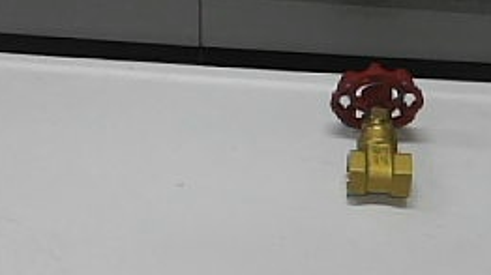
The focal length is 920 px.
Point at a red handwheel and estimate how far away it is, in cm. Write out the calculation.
Position in the image: (377, 86)
Opposite edges: (332, 97), (420, 93)
Size in pixels = √((420 - 332)² + (97 - 93)²) = 88 px
True size ≈ 5.0 cm
Depth = focal length × true size / size in pixels = 920 × 5.0 / 88 = 52.3 cm
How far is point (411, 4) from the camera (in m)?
0.551
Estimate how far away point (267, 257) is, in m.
0.460
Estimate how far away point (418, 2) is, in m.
0.548
